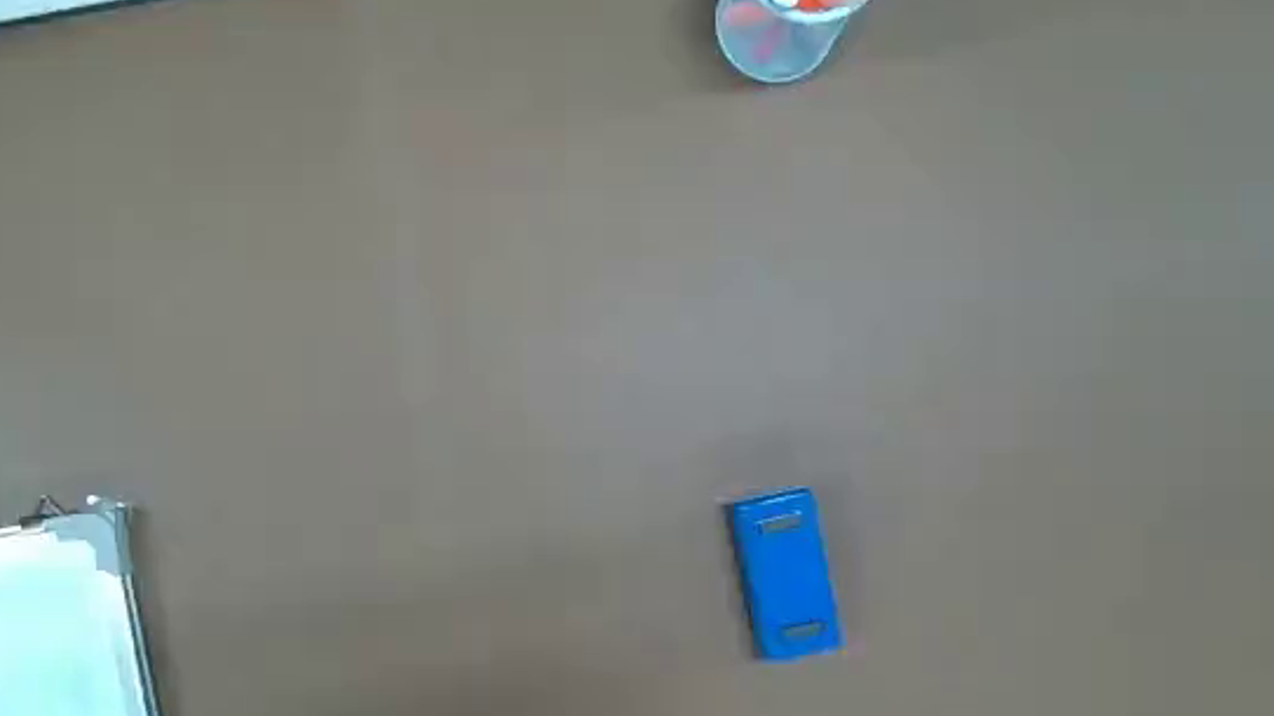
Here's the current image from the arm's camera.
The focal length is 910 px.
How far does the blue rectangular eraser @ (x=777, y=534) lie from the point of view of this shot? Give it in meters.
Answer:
0.595 m
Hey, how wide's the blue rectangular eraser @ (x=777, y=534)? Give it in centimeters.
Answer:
5.7 cm
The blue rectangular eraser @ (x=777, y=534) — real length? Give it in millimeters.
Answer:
108 mm
